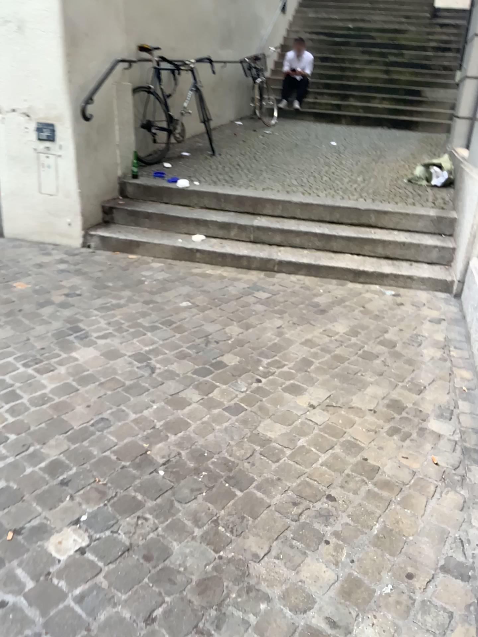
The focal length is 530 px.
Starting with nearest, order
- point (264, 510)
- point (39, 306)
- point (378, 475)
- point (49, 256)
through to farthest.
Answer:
point (264, 510) < point (378, 475) < point (39, 306) < point (49, 256)

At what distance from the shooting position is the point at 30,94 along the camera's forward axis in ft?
12.1

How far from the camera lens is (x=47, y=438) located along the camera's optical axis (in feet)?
6.36

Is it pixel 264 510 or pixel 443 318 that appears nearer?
pixel 264 510

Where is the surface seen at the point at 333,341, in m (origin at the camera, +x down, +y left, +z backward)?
(0.15, -0.50, -2.78)

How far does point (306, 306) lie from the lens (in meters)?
3.18

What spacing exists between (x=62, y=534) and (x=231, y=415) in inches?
31.7

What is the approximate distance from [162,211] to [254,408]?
246cm

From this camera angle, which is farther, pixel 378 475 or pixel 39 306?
pixel 39 306

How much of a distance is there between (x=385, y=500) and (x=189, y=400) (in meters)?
0.88

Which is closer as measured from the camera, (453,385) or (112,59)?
(453,385)

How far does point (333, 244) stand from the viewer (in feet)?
12.9

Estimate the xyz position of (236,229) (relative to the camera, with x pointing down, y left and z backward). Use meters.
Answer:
(-0.64, 0.01, -4.12)

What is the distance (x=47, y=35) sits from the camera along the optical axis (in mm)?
3607

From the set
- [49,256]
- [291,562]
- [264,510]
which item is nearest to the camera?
[291,562]

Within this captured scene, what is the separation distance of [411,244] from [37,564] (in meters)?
3.23

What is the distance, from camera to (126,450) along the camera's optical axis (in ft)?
6.22

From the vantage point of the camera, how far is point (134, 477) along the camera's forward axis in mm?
1769

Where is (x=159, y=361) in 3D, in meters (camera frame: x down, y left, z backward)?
(0.23, 0.37, -2.50)

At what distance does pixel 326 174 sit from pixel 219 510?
12.9 feet

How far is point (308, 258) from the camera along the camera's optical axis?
376 cm

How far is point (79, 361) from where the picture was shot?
246 cm

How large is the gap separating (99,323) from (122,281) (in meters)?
0.63
